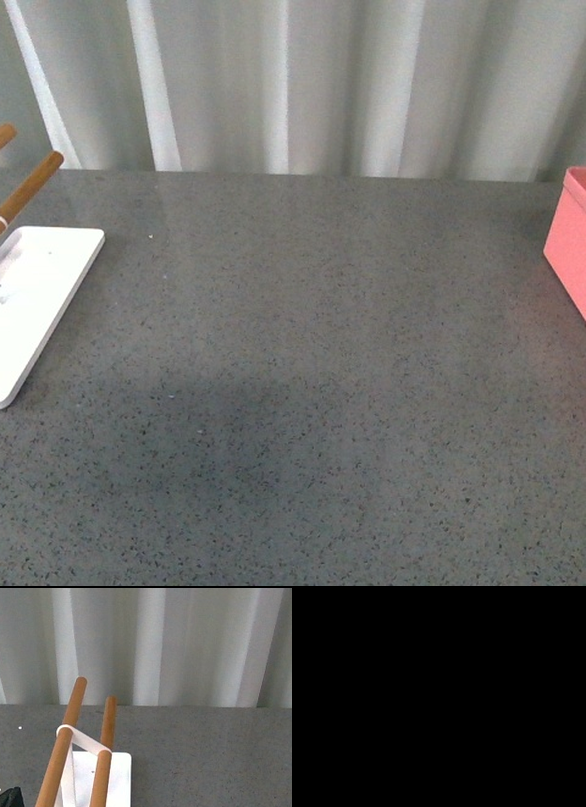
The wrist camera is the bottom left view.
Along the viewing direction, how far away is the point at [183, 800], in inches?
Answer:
19.8 inches from the camera.
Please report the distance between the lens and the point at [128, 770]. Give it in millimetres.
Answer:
Estimated at 547 millimetres.
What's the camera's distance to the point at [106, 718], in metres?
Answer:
I'd estimate 0.472 metres.
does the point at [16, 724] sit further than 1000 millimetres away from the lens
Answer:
no
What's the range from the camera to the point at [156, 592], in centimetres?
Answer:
Roughly 61.7 centimetres from the viewpoint.
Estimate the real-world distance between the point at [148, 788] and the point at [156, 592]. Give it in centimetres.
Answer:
Best guess: 31.2 centimetres.
